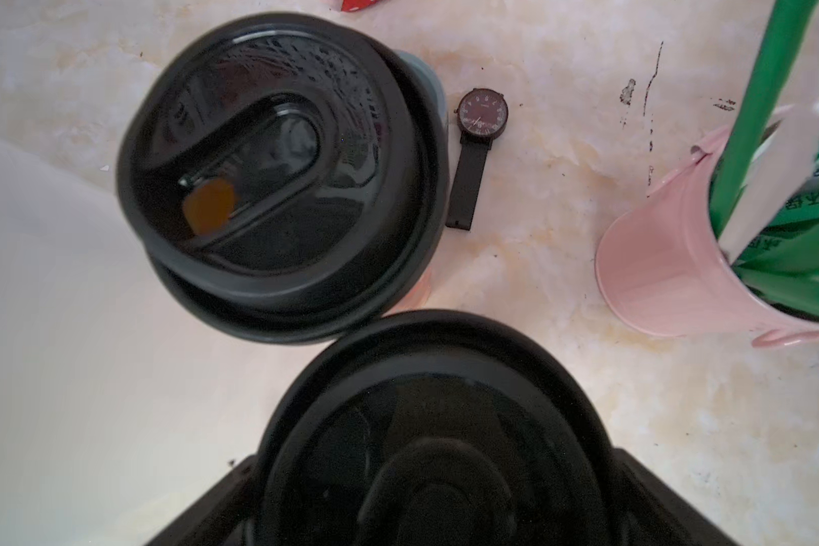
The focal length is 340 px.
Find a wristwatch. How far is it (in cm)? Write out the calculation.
Position in the image: (474, 147)
Opposite edges: (472, 221), (484, 89)
Size in pixels = √((484 − 472)² + (221 − 89)²) = 133 px
Actual size ≈ 10.2 cm
Distance from the camera = focal length × actual size ÷ size in pixels = 340 × 10.2 ÷ 133 = 26.1 cm
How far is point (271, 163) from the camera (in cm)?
8.7
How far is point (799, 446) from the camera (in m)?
0.234
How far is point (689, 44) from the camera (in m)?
0.282
